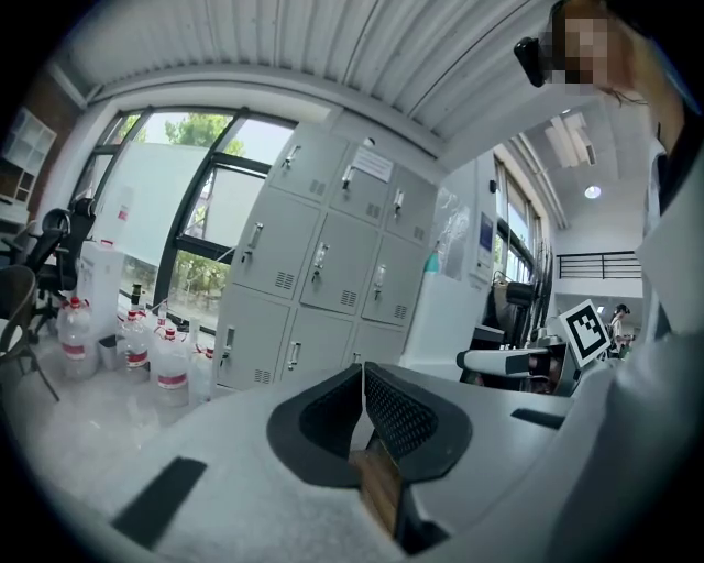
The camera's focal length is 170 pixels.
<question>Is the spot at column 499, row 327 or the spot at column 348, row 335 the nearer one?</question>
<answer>The spot at column 348, row 335</answer>
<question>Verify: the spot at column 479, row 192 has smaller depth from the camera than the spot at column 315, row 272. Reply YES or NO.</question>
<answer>NO</answer>
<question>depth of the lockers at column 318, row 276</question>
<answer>28 inches</answer>
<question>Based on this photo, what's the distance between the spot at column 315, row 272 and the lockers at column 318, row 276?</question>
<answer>1 inch</answer>
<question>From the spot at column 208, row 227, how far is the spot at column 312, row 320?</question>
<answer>55 inches</answer>
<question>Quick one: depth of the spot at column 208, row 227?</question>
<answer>46 inches</answer>
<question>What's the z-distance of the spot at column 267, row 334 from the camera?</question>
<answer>25 inches</answer>
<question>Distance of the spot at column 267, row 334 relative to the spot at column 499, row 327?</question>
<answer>91 inches</answer>
